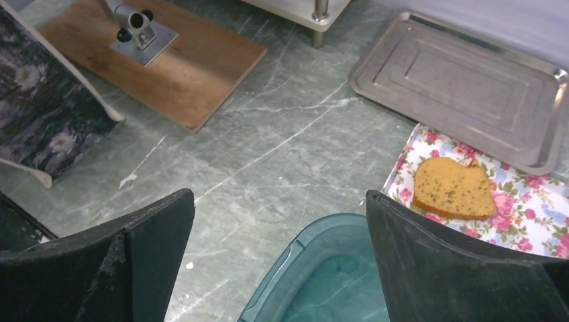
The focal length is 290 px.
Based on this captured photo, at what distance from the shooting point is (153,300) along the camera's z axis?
106 millimetres

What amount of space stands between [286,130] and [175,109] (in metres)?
0.20

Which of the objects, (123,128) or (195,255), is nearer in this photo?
(195,255)

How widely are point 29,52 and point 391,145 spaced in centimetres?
51.3

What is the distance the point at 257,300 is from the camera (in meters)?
0.31

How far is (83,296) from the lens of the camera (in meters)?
0.07

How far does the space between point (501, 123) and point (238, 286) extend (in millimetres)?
497

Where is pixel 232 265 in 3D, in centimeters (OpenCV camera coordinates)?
(-8.0, 14.9, 40.6)

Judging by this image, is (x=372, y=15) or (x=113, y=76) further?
(x=372, y=15)

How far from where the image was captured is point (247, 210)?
1.443ft

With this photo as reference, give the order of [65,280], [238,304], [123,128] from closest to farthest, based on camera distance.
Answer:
[65,280] < [238,304] < [123,128]

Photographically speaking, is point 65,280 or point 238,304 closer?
point 65,280

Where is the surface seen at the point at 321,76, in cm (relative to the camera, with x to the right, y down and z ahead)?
(6.0, -15.7, 54.6)

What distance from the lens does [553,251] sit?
0.40 meters

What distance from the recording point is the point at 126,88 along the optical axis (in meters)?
0.53

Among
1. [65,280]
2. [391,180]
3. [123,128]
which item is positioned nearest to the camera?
[65,280]

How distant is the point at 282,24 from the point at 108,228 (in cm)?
60.0

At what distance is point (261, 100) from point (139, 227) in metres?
0.45

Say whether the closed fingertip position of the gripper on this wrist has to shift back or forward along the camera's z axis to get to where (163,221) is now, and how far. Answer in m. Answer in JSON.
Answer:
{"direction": "back", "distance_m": 0.036}

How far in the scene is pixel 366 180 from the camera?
456 millimetres

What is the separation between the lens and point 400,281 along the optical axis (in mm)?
102

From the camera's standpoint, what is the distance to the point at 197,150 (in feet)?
1.59

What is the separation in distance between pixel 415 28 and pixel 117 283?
2.178 ft

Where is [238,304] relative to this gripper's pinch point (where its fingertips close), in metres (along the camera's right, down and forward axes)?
(-0.062, 0.174, 0.236)

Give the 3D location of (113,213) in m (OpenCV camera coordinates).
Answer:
(-0.270, 0.083, 0.441)

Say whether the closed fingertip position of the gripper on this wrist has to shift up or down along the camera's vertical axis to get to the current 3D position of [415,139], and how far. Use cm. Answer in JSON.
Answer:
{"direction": "up", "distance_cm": 5.1}

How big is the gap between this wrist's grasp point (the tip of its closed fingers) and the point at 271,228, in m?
0.29
